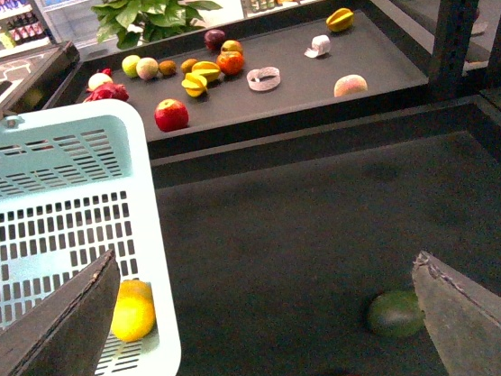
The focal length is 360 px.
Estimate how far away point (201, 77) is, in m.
1.18
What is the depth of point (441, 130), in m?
0.77
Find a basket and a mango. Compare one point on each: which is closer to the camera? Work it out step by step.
Basket: pixel (44, 189), depth ≈ 51.0 cm
Mango: pixel (134, 310), depth ≈ 42.3 cm
Depths: 42.3 < 51.0
Closer: mango
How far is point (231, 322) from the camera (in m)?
0.58
